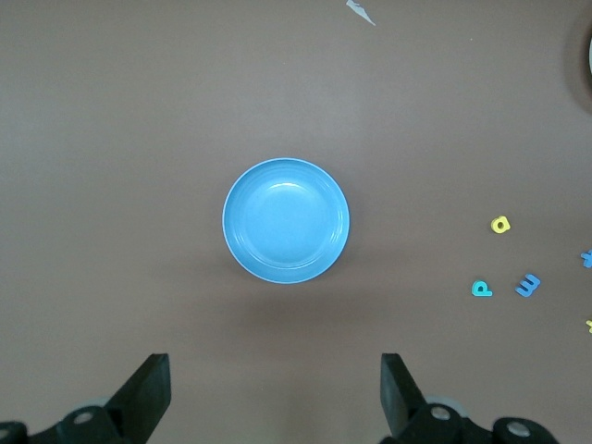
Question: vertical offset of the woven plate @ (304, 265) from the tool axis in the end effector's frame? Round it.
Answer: No woven plate visible

